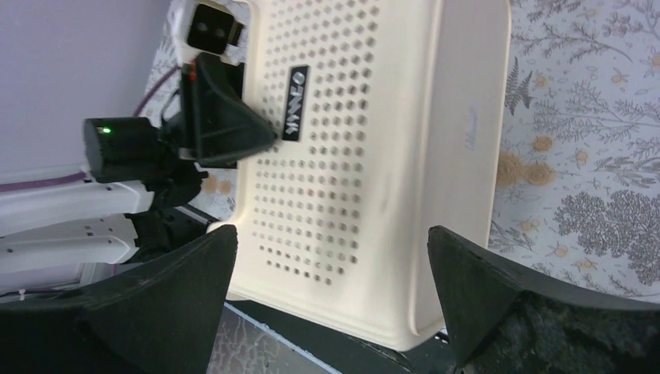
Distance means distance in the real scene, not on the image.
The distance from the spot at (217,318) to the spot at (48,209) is 13 in.
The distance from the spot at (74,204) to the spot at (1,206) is 2 in.
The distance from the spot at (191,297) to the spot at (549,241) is 17 in.
